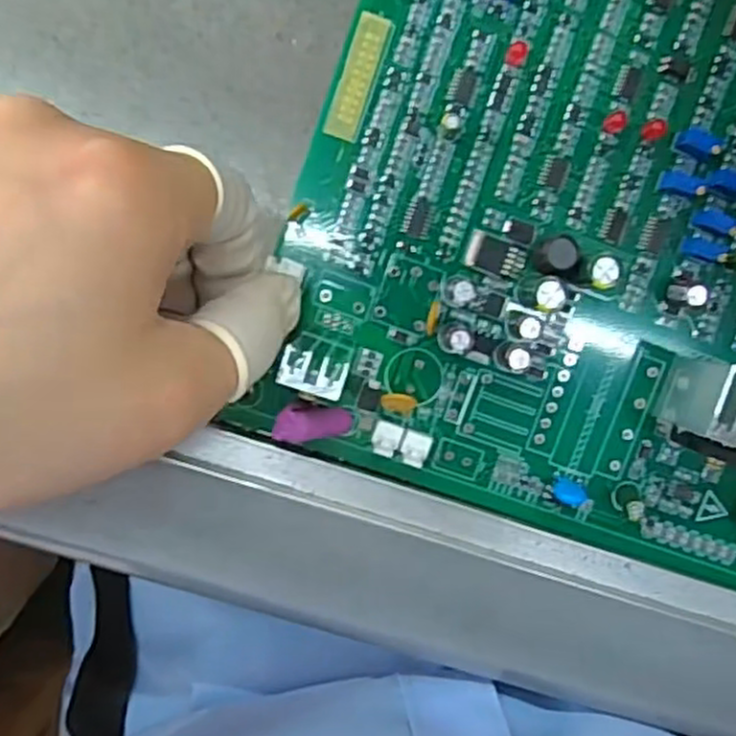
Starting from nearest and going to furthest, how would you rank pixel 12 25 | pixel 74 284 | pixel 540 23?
pixel 74 284, pixel 540 23, pixel 12 25

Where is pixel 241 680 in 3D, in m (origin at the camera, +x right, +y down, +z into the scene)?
(-0.048, 0.122, 0.296)

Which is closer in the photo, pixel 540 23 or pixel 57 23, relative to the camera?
pixel 540 23

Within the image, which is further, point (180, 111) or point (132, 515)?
point (180, 111)

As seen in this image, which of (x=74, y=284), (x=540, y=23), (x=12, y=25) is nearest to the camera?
(x=74, y=284)

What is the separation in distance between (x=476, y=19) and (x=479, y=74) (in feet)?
0.05

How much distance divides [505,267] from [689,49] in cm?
8.0

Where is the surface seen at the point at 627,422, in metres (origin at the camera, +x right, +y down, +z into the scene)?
(0.079, 0.016, 0.217)

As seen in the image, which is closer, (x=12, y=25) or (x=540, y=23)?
(x=540, y=23)

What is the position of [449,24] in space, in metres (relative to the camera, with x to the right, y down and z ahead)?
(0.023, -0.094, 0.204)

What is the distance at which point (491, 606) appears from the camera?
0.21 metres

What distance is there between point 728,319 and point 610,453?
0.05m

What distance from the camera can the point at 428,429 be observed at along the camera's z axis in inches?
8.60

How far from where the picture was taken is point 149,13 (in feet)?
1.00

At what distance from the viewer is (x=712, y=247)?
0.21m

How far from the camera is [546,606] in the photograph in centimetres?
21.6

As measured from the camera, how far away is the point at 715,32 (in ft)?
0.66

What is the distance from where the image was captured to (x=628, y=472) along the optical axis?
219 mm

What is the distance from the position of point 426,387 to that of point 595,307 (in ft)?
0.18

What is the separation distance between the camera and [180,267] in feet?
0.63

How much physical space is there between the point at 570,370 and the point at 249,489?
0.10 m

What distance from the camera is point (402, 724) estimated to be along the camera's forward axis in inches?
8.14

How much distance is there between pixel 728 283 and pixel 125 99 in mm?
238
